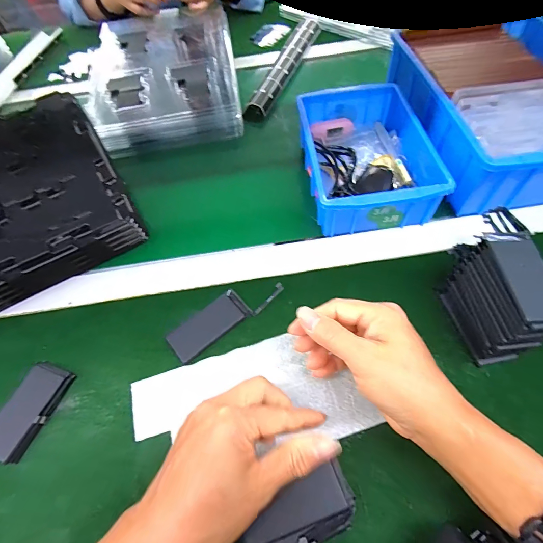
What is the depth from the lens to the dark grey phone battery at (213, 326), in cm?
32.4
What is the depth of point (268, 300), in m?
0.331
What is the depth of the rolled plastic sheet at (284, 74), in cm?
57.4
